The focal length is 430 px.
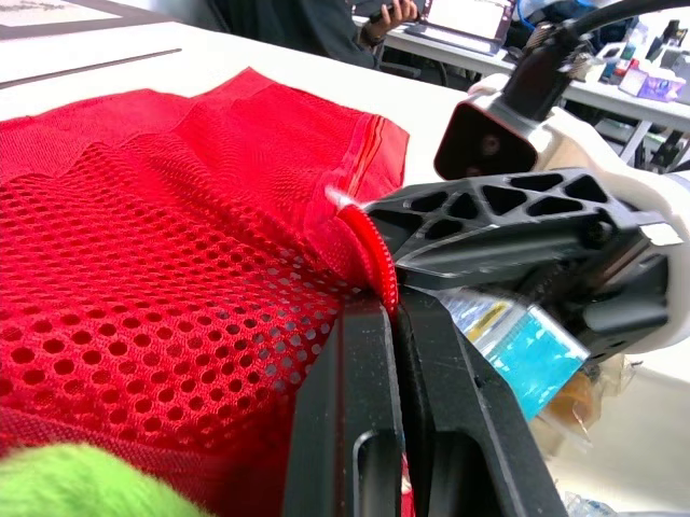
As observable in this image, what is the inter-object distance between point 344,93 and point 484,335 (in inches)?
17.87

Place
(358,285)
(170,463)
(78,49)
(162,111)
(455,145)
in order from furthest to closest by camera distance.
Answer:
(78,49) → (162,111) → (455,145) → (358,285) → (170,463)

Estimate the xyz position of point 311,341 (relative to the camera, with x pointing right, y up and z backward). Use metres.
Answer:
(-0.008, -0.018, -0.092)

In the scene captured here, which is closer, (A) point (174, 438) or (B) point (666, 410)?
(A) point (174, 438)

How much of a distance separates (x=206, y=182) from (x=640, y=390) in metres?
0.216

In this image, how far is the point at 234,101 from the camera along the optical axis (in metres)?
0.361

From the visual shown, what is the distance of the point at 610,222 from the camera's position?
10.5cm

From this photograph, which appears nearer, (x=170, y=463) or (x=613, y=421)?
(x=170, y=463)

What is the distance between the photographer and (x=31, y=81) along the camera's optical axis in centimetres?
35.1

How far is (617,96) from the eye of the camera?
1051 millimetres

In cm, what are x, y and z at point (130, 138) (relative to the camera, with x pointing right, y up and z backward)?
(-9.2, 5.2, -18.0)

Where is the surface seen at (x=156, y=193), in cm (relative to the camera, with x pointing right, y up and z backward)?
(-6.2, 2.2, -13.9)

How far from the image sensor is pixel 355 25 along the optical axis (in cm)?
99.5

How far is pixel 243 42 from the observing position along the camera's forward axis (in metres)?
0.602

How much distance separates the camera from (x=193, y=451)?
0.249ft

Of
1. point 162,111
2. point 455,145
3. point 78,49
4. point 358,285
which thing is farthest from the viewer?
point 78,49

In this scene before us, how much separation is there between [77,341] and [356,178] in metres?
0.223

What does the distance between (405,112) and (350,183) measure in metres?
0.254

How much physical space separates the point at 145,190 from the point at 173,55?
43.5 cm

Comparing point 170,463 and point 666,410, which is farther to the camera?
point 666,410

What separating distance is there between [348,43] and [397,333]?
1.051 meters

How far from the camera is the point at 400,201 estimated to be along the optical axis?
0.107m

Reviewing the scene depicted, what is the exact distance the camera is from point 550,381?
0.343 feet
